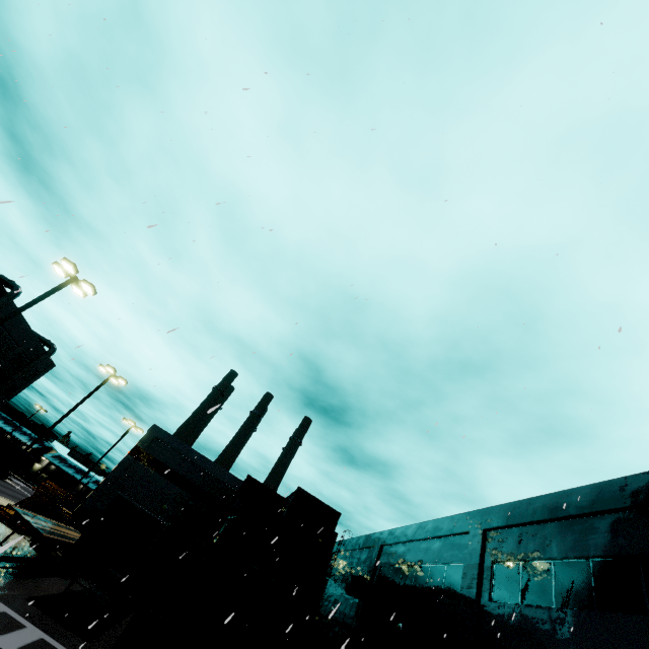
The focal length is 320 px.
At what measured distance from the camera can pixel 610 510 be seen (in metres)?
10.6

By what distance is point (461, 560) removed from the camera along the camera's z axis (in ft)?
51.5

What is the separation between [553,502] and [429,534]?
8603 millimetres

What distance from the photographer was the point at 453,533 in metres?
17.0

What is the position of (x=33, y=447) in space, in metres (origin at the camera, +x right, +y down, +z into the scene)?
(-67.93, 28.81, 75.88)

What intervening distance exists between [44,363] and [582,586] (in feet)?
221

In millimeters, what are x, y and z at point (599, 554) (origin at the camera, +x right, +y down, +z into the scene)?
(8789, 7332, 10359)

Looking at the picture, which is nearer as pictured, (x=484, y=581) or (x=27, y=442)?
(x=484, y=581)

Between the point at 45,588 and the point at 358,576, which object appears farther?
the point at 358,576

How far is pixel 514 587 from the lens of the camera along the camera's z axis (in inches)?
494

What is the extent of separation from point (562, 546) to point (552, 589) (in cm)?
145

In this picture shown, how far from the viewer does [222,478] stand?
107ft

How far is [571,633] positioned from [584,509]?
364cm

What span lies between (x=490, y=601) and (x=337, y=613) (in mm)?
16456

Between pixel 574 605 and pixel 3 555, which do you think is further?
pixel 3 555

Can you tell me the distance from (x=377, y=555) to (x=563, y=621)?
15.2 meters

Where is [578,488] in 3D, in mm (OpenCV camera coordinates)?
(9412, 6068, 12023)

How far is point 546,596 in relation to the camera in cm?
1127

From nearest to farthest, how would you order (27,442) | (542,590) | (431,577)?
(542,590), (431,577), (27,442)

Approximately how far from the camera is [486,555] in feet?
47.6

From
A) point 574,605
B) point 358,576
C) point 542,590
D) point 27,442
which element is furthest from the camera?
point 27,442

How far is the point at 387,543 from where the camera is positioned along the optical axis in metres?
22.8

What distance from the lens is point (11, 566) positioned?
13.7m
